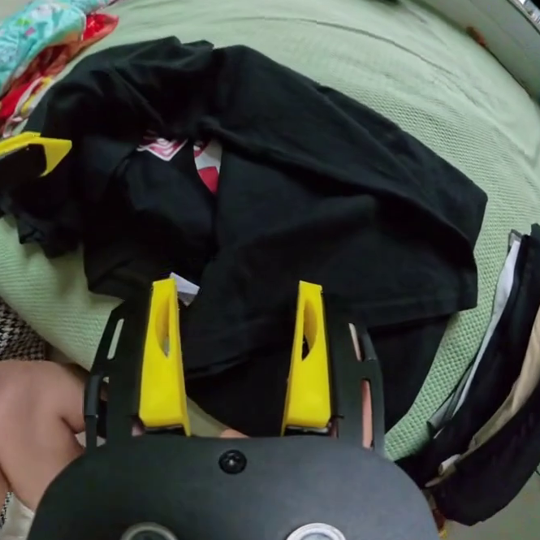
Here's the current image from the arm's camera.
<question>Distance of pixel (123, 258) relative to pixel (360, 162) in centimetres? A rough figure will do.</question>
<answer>26 cm</answer>
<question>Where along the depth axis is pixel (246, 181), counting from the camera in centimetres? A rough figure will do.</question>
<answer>20 cm</answer>
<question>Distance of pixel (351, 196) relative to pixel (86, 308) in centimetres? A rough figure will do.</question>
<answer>30 cm</answer>
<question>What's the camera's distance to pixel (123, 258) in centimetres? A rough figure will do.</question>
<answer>20 cm</answer>
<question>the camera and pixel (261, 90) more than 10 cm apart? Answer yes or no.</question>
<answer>yes</answer>
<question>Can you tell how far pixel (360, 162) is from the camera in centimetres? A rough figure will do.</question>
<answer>21 cm</answer>
